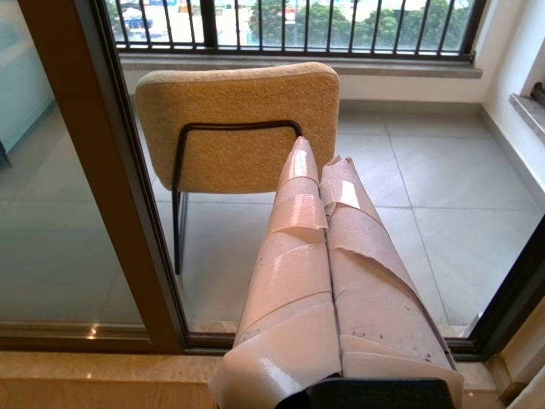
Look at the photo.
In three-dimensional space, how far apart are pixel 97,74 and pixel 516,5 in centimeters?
206.6 cm
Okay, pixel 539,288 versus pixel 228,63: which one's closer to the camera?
pixel 539,288
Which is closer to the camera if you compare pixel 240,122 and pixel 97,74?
pixel 97,74
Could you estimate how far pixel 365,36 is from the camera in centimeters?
214.8 cm
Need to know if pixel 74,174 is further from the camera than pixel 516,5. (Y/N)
N
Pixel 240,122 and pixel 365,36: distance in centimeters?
143.2 cm
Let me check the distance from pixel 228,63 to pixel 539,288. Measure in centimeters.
175.9 cm
